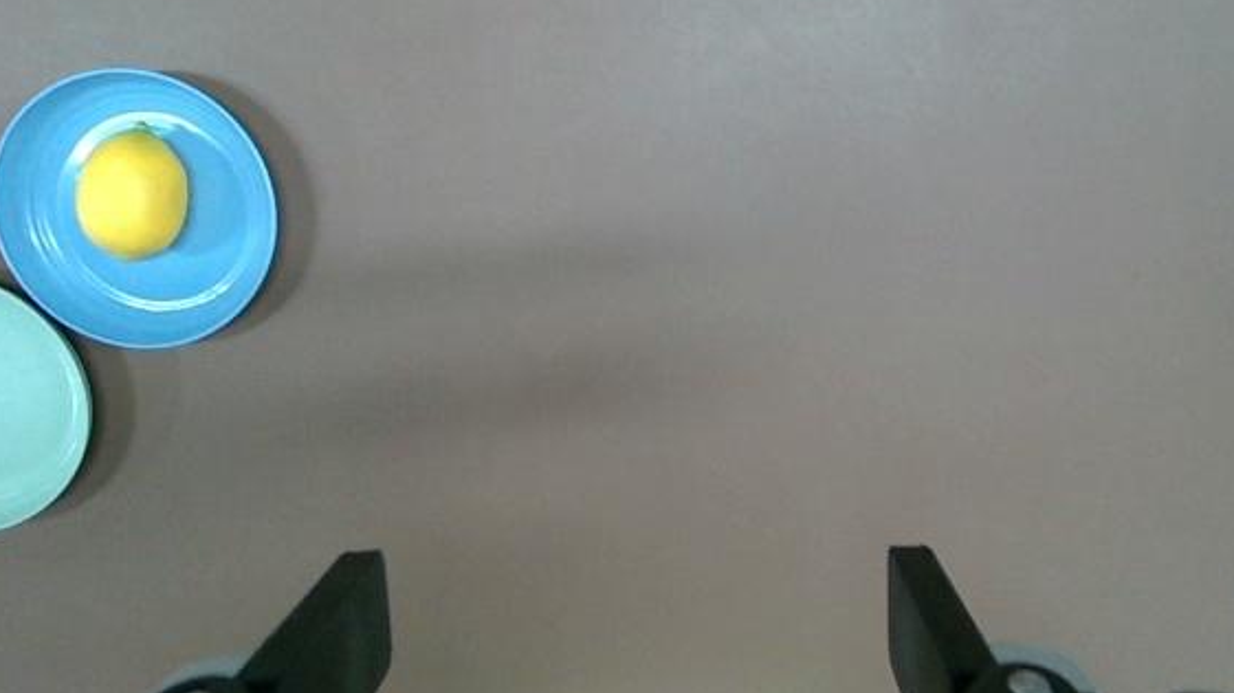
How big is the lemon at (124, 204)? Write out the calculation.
Physical size ~ 7.7 cm
Endpoints: (90, 239), (175, 154)
Apparent size = sqrt((175 - 90)**2 + (239 - 154)**2) = 120 px
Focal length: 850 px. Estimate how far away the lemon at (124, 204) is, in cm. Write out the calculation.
Depth = focal length * physical size / apparent size = 850 * 7.7 / 120 = 54.5 cm
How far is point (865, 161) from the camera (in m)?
0.613
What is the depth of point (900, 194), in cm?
61.7
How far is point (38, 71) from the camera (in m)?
0.598
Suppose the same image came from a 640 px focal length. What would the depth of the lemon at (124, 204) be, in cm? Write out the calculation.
Depth = focal length * physical size / apparent size = 640 * 7.7 / 120 = 41.1 cm
